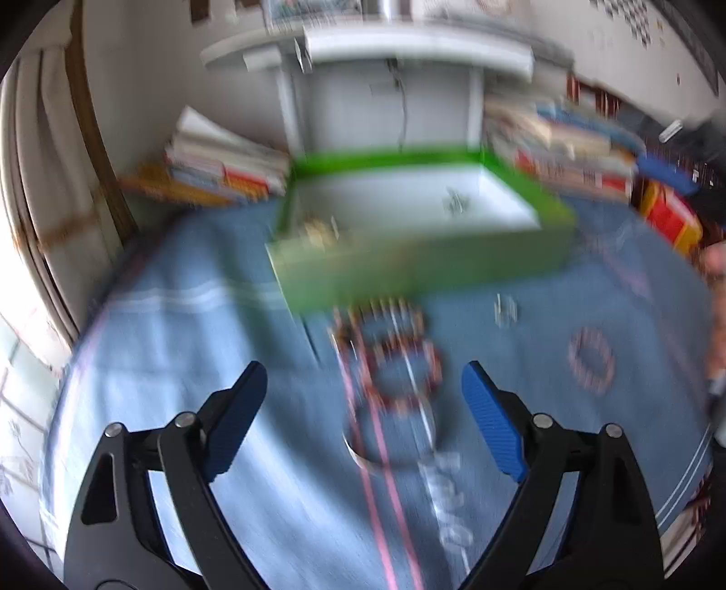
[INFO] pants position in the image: can't see any pants
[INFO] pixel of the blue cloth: 181,363
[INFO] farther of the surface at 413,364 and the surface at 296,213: the surface at 296,213
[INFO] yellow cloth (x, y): not visible
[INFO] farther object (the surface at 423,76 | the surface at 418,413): the surface at 423,76
